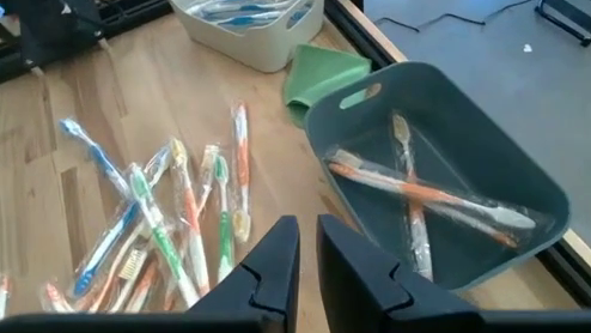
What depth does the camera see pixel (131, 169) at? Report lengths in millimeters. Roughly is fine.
about 399 millimeters

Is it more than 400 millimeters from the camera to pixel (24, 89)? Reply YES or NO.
YES

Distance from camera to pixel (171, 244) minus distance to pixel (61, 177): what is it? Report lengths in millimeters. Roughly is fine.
about -81 millimeters

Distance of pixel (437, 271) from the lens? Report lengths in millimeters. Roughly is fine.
about 344 millimeters

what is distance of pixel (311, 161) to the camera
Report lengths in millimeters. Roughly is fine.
about 428 millimeters

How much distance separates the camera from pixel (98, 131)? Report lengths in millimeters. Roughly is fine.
about 486 millimeters

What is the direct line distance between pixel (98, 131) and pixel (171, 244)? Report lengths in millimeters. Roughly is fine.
about 214 millimeters

